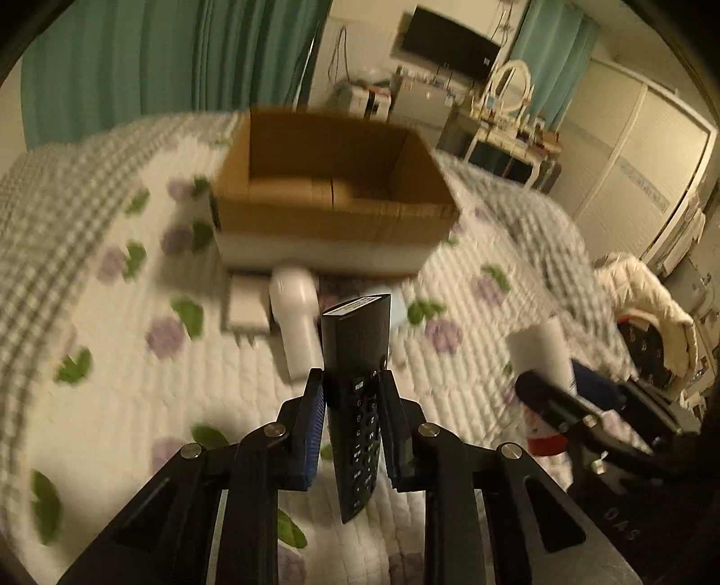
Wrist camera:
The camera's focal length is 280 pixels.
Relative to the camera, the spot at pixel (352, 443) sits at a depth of 12 centimeters.
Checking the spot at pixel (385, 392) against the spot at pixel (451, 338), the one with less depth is the spot at pixel (385, 392).
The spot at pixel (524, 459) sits 6 centimeters from the camera.
